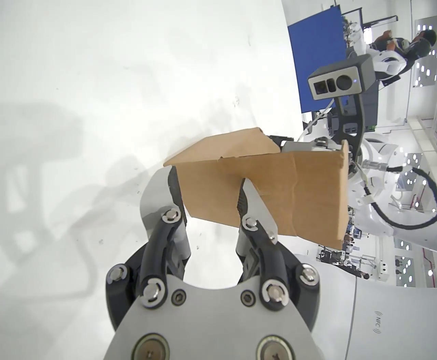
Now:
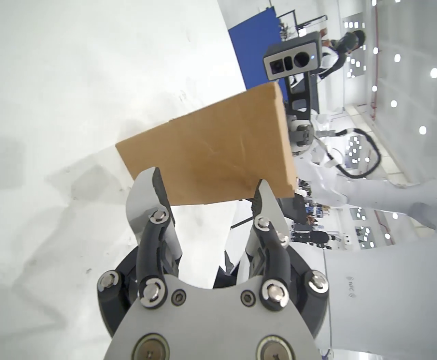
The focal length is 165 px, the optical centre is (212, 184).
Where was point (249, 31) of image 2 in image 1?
[309, 29]
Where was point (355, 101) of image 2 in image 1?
[420, 113]
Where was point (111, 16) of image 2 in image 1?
[183, 26]
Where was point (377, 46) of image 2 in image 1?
out of view
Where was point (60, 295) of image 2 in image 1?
hidden
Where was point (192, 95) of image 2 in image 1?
[244, 101]
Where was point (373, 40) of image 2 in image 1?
out of view
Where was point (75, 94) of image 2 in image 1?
[148, 102]
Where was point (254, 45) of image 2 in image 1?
[313, 44]
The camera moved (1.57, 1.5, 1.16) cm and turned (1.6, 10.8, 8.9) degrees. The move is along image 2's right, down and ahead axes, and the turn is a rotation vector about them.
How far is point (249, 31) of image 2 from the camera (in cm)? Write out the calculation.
Match in image 1: (309, 29)
Lens distortion: too large to triangulate
Depth ≈ 111.5 cm
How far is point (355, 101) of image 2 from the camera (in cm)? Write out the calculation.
Match in image 1: (420, 113)
Lens distortion: too large to triangulate
Depth ≈ 575.5 cm
